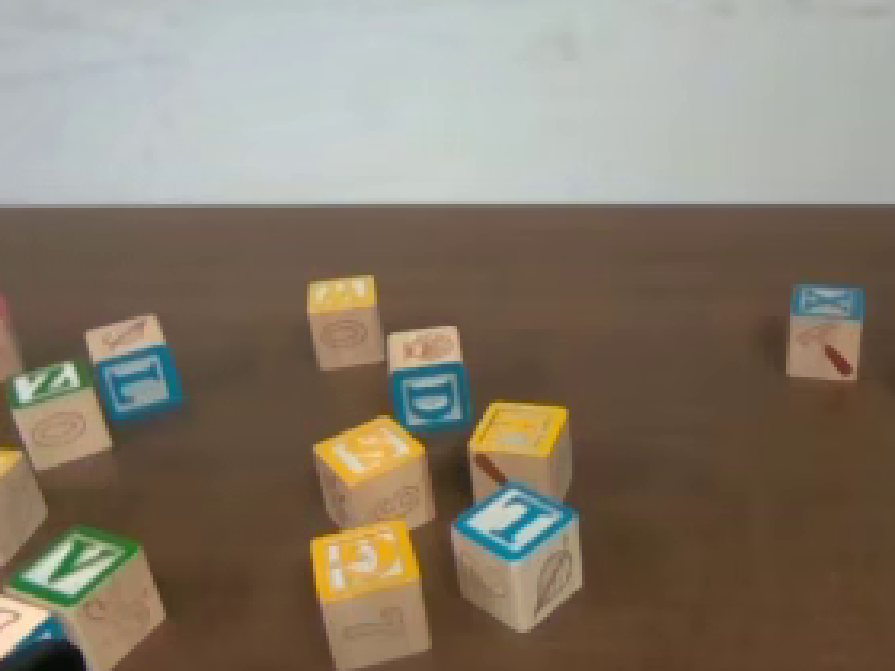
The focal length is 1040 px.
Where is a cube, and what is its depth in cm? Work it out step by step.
Position in the image: (365, 563)
Endpoints: (356, 527), (385, 658)
Size in pixels = sqrt((385 - 356)^2 + (658 - 527)^2) = 134 px
Physical size ≈ 4.1 cm
Depth = focal length * physical size / size in pixels = 1040 * 4.1 / 134 = 31.8 cm
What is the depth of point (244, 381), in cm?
47.1
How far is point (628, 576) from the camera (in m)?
0.350
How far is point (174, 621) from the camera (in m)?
0.341
